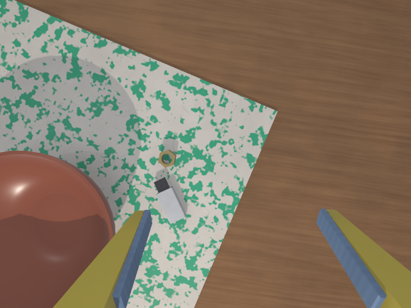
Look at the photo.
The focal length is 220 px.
(1) What is the distance between the camera and the plug near x=170, y=200?
(A) 0.358m
(B) 0.223m
Solution: B
(2) how far the nut near x=161, y=160 from the plug near x=170, y=200
(A) 0.078m
(B) 0.143m
(C) 0.042m
Solution: C
(3) please estimate depth for the bowl near x=46, y=227
(A) 0.431m
(B) 0.120m
(C) 0.063m
(D) 0.228m
Solution: D
(4) What is the depth value of the nut near x=161, y=160?
(A) 0.223m
(B) 0.439m
Solution: A
(5) Report the point-to-point distance between the spot at x=117, y=132 and the bowl near x=46, y=227.
(A) 0.476m
(B) 0.124m
(C) 0.063m
(D) 0.243m
Solution: B
(6) Along the viewing direction, how far away is the spot at x=26, y=269?
(A) 0.219m
(B) 0.069m
(C) 0.039m
(D) 0.123m
Solution: A
